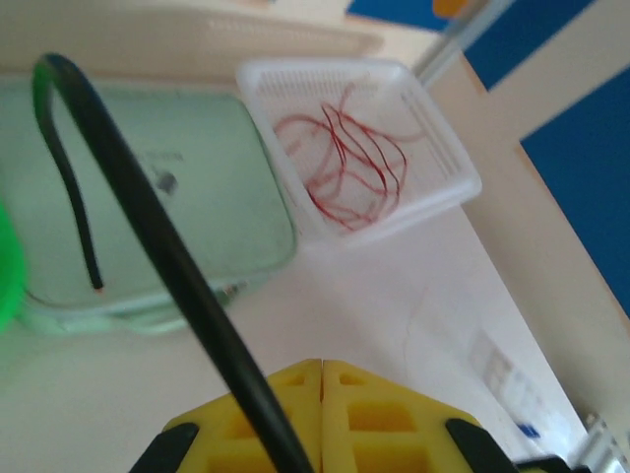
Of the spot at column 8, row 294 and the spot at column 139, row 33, the spot at column 8, row 294 is higher.
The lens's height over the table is 417 mm.
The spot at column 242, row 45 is 51 mm above the table.
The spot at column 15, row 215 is 90 mm above the table.
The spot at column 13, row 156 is 91 mm above the table.
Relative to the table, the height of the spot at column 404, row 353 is 0 mm.
